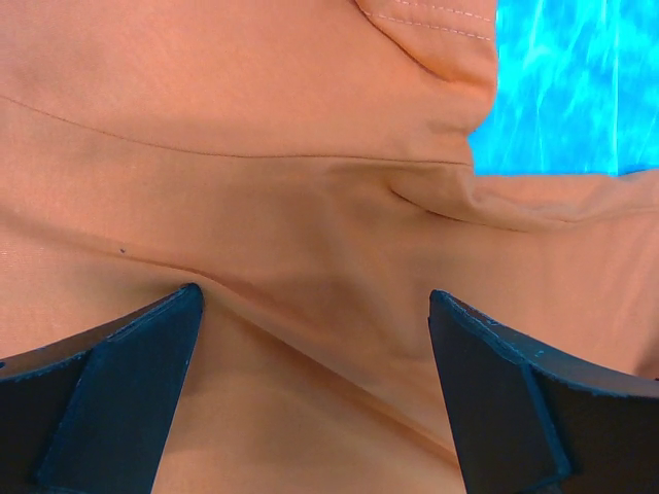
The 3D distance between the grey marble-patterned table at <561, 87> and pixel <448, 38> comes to 6.9 cm.
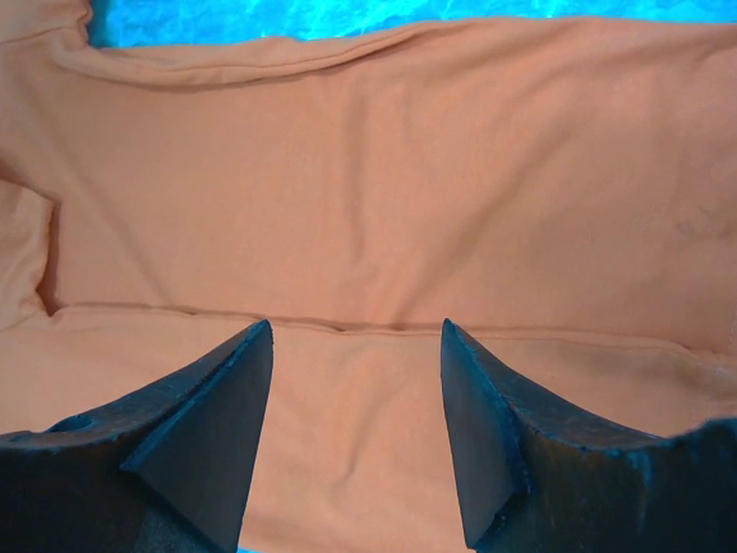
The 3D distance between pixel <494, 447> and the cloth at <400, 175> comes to 18.9 cm.
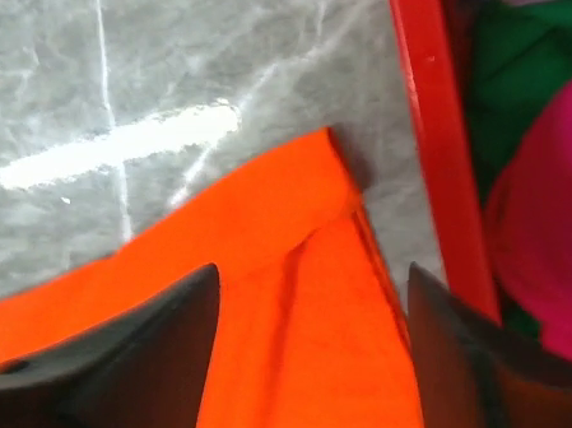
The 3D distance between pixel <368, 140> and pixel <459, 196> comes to 8.4 cm.
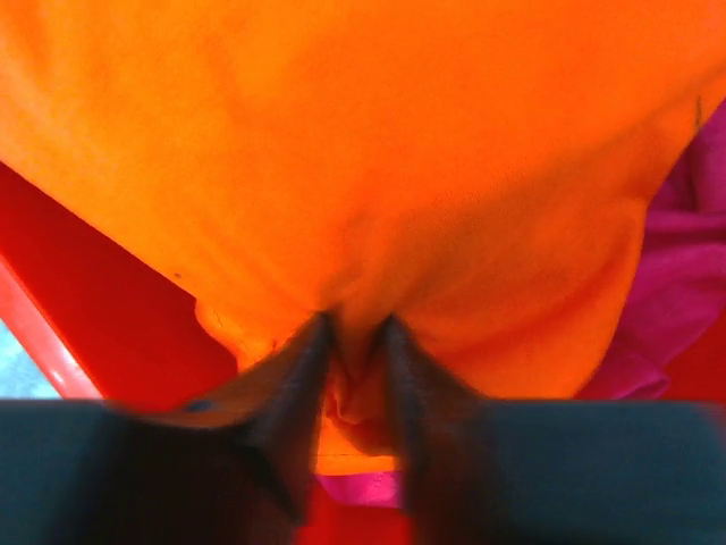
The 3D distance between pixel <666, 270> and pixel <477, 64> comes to 12.5 cm.
